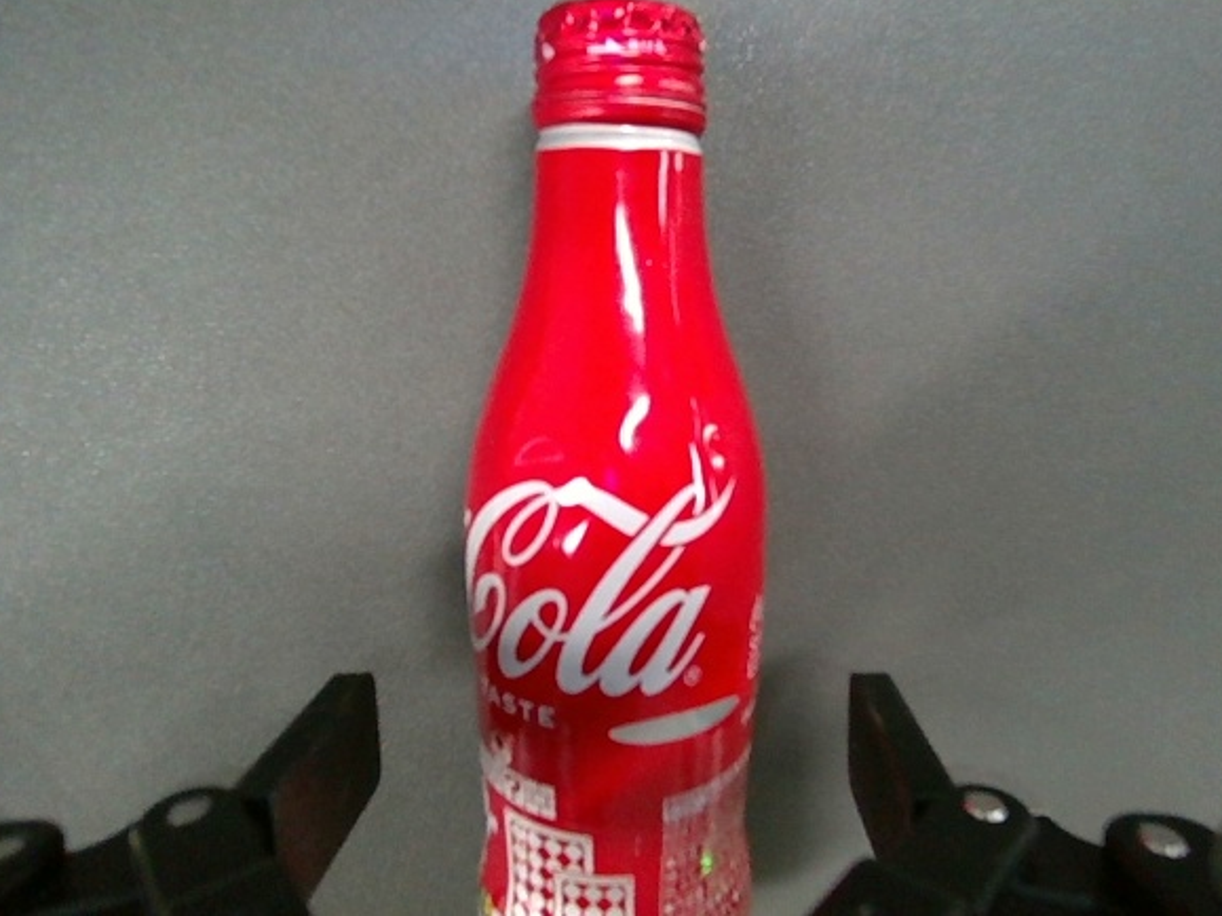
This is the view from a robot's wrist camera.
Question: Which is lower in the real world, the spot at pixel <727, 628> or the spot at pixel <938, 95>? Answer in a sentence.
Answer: The one that's lower is the spot at pixel <938, 95>.

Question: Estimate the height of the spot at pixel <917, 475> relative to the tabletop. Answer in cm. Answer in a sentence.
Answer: Measured up from the tabletop, the spot at pixel <917, 475> is at 0.0 cm.

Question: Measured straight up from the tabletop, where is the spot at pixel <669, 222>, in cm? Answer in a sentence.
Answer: The spot at pixel <669, 222> is 3.6 cm above the tabletop.

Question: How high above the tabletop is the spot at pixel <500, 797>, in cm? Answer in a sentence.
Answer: Relative to the tabletop, the height of the spot at pixel <500, 797> is 4.0 cm.

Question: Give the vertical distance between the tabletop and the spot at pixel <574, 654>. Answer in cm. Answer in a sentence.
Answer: The spot at pixel <574, 654> is 5.0 cm above the tabletop.

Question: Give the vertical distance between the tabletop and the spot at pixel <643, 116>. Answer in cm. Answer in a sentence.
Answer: Measured up from the tabletop, the spot at pixel <643, 116> is at 3.6 cm.

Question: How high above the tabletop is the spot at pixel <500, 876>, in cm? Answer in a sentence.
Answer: Measured up from the tabletop, the spot at pixel <500, 876> is at 4.0 cm.

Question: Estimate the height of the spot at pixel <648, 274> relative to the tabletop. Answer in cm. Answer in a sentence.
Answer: The spot at pixel <648, 274> is 3.9 cm above the tabletop.

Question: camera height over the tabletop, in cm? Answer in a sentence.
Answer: The camera is 16.2 cm above the tabletop.

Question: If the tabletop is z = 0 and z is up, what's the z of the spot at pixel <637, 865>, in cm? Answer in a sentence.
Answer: The spot at pixel <637, 865> is 4.8 cm above the tabletop.

